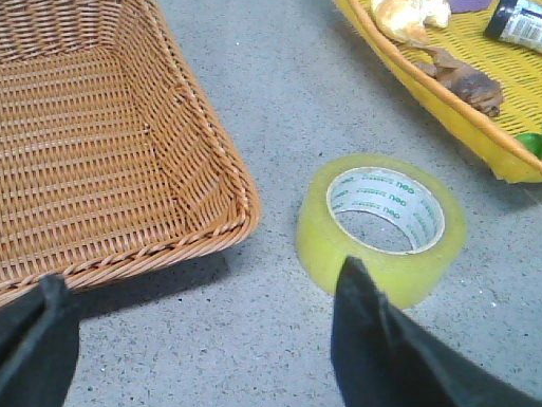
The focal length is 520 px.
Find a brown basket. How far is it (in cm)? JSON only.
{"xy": [53, 140], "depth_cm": 43.4}
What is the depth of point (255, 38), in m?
0.587
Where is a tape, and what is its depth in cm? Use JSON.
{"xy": [381, 186], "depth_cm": 39.9}
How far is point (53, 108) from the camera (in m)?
0.461
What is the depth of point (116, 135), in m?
0.441
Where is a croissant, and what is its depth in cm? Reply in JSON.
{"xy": [408, 4], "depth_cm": 54.9}
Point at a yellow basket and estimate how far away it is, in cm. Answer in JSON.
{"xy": [525, 73], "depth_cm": 56.2}
